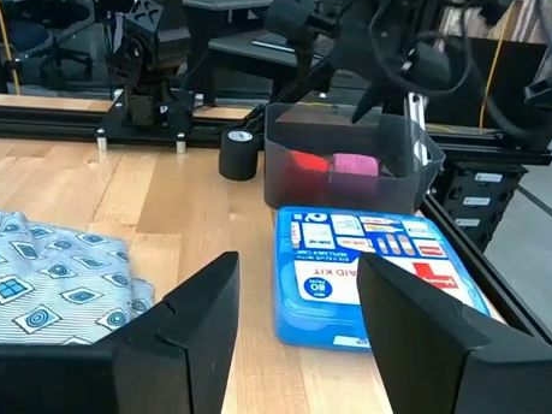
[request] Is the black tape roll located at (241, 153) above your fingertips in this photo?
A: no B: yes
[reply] B
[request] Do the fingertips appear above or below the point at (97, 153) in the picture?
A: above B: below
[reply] B
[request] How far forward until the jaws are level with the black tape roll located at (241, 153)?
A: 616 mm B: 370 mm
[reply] B
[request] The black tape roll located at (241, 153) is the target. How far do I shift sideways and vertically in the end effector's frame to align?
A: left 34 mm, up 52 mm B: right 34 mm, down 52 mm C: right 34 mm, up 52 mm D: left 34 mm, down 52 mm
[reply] D
